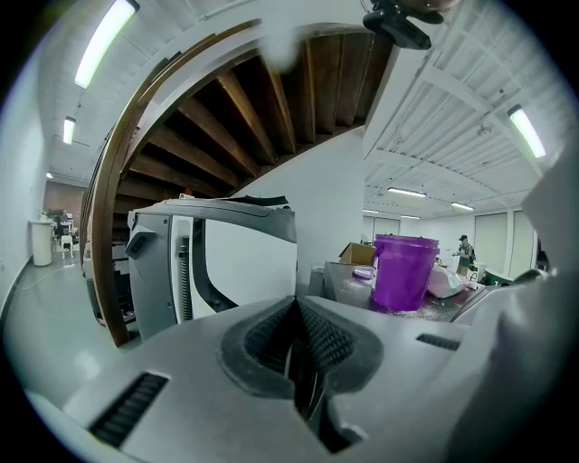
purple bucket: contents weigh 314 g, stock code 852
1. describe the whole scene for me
it's a wide fisheye view of a workshop-like room with white walls, a white ceiling and strip lights. a large grey and white machine sits under a wooden structure with exposed beams, and to the right a table holds a purple bucket, a cardboard box and some clutter. a person is standing in the background on the right.
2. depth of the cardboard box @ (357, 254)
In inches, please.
approximately 42.9 inches
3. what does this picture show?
a fisheye view from a robot or gripper camera of a bright indoor workspace with a grey and white machine, wooden beams overhead and a cluttered table.
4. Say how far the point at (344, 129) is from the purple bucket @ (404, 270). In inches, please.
approximately 74.3 inches
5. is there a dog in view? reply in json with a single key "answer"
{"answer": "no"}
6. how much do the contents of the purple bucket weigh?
314 g
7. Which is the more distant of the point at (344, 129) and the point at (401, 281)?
the point at (344, 129)
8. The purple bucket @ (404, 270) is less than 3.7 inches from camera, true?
no
